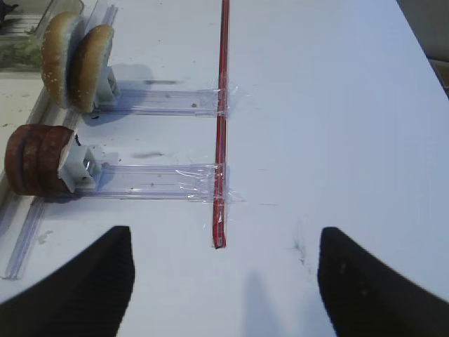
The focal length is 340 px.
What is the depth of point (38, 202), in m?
0.32
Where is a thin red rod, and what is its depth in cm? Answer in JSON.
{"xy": [222, 105], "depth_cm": 40.0}
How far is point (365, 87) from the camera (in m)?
0.42
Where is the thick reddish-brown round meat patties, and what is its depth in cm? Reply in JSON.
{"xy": [34, 159], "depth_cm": 28.2}
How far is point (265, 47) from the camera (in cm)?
46.6
